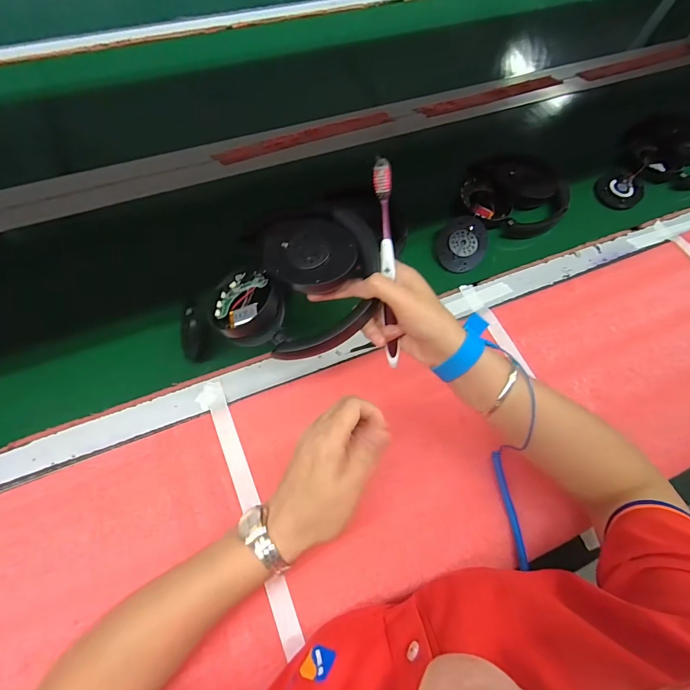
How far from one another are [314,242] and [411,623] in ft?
1.057

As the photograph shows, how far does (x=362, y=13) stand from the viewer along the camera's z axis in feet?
2.595

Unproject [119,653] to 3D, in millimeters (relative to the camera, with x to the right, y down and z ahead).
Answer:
(-160, 218, 268)

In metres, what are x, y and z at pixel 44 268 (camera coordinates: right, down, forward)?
(-0.503, -0.128, 0.632)

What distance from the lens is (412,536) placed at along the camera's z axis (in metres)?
0.384

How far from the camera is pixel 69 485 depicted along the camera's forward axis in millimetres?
386

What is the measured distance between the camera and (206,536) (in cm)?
37.1

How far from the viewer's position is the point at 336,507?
26.2 cm

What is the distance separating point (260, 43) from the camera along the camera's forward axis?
28.47 inches

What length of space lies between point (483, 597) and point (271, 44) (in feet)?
2.998

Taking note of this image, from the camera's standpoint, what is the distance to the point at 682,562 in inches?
9.75

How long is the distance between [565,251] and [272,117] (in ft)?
1.996

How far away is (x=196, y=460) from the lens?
40.0 centimetres

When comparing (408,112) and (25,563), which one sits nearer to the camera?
(25,563)

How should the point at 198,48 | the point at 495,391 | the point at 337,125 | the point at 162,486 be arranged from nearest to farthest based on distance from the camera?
the point at 495,391
the point at 162,486
the point at 337,125
the point at 198,48

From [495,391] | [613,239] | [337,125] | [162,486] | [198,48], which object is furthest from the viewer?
[198,48]

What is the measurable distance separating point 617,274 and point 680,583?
399mm

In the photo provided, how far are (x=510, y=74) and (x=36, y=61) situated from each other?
34.55 inches

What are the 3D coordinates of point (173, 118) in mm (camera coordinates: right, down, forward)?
(-339, -447, 744)

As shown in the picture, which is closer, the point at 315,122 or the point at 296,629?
the point at 296,629

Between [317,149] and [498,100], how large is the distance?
1.134 ft

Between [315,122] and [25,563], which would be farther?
[315,122]

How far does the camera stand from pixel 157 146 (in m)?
0.771
